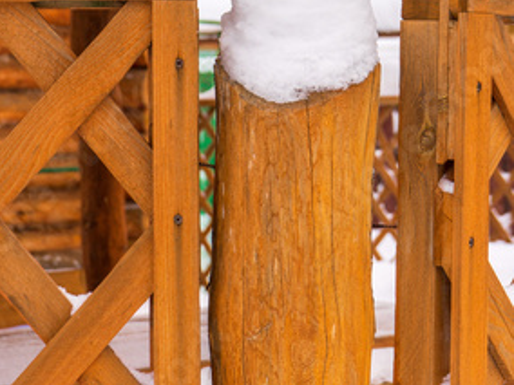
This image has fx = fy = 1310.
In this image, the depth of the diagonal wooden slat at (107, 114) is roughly 1.31 meters.
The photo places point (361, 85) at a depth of 1.34 meters.
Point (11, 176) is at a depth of 1.30 meters.
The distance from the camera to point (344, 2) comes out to 1.33 meters.
